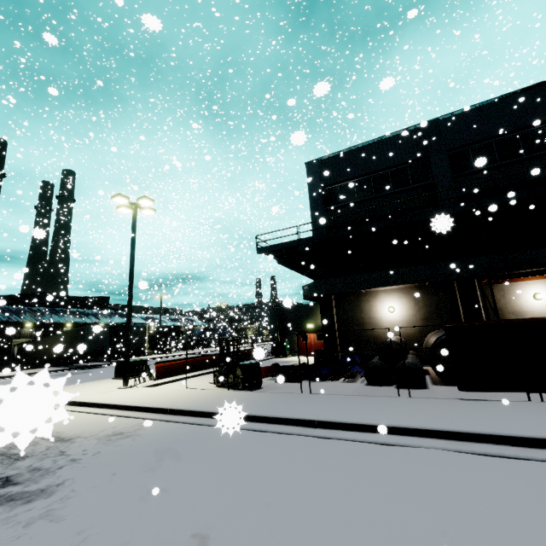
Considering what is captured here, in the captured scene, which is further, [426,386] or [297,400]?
[426,386]

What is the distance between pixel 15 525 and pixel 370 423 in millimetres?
6318

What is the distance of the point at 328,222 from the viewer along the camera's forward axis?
776 inches

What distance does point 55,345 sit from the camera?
3150cm

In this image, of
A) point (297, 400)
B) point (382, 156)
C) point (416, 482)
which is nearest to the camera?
point (416, 482)

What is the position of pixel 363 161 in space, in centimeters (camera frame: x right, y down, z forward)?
(636, -787, 1930)

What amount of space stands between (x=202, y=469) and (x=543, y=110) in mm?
22997

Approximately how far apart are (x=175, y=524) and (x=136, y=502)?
3.28 ft

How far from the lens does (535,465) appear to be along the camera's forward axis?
179 inches

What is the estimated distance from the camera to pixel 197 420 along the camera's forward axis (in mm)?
8023

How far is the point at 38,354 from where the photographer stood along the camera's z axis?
107 feet

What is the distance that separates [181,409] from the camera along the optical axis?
8656mm

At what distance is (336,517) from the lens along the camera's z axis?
141 inches

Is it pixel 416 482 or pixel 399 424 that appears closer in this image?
pixel 416 482

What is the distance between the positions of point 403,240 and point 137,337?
32770 millimetres

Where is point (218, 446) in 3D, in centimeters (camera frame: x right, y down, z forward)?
(-123, 393, 618)

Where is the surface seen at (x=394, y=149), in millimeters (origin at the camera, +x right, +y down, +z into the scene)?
(8217, -8333, 18453)

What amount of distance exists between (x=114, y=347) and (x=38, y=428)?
4000 cm

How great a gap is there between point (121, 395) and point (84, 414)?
1.76 metres

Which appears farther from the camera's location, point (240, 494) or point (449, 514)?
point (240, 494)

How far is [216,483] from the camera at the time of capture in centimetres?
462

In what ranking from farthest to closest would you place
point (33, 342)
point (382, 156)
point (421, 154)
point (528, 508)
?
point (33, 342) → point (382, 156) → point (421, 154) → point (528, 508)

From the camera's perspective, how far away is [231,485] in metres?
4.54
